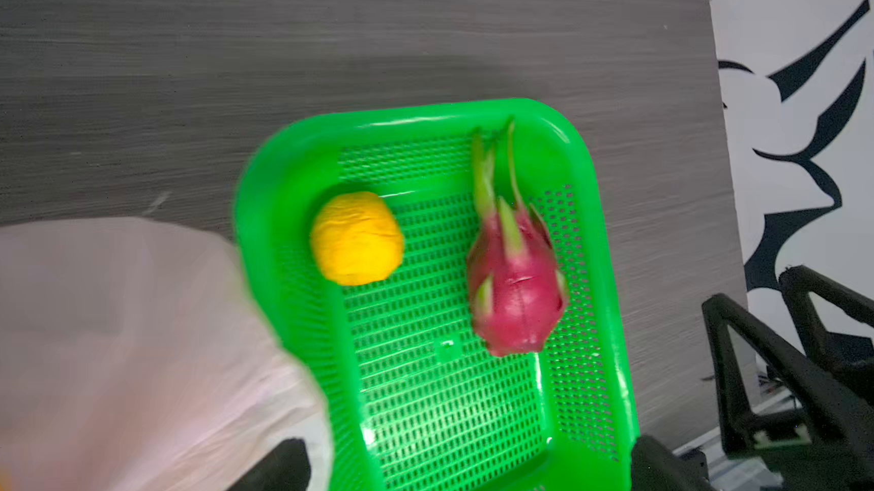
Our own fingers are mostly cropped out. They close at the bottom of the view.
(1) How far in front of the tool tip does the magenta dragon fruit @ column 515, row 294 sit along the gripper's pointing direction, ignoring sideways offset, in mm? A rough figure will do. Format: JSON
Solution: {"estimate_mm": 171}
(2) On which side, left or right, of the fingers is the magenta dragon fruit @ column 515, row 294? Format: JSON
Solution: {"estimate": "right"}
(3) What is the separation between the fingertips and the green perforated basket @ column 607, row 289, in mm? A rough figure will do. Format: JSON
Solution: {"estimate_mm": 238}
